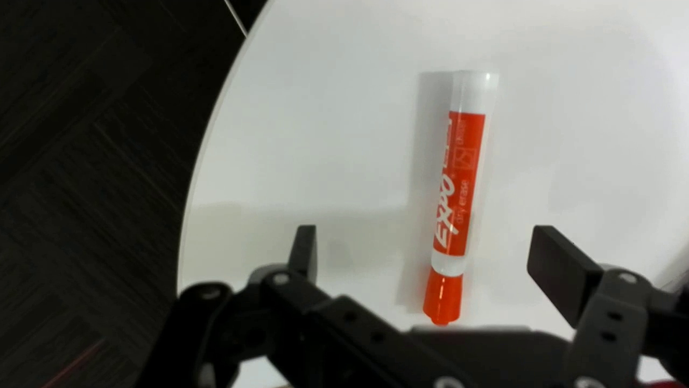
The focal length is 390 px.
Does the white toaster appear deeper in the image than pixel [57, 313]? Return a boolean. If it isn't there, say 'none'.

none

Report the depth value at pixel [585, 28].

About 6.7in.

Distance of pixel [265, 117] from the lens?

About 7.1in.

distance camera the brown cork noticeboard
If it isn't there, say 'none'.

none

